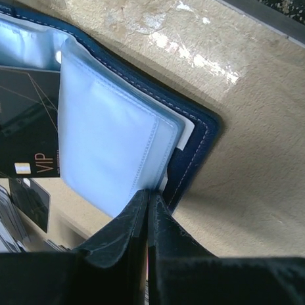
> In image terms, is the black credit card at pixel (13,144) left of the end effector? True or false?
true
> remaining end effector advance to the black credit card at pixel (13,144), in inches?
1.0 in
